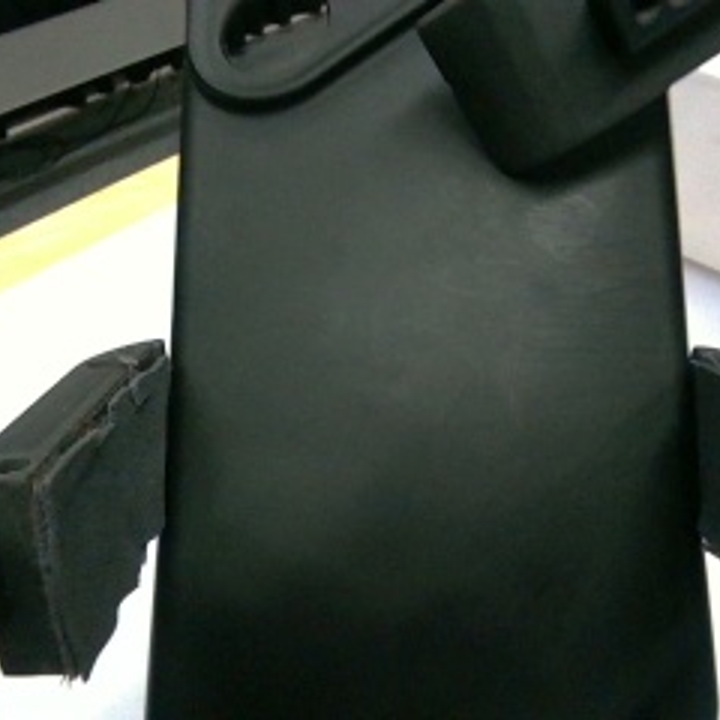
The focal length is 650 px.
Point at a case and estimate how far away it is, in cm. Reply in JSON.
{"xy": [418, 418], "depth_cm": 8.5}
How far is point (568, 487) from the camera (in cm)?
8.2
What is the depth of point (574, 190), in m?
0.093
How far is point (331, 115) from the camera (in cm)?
9.7
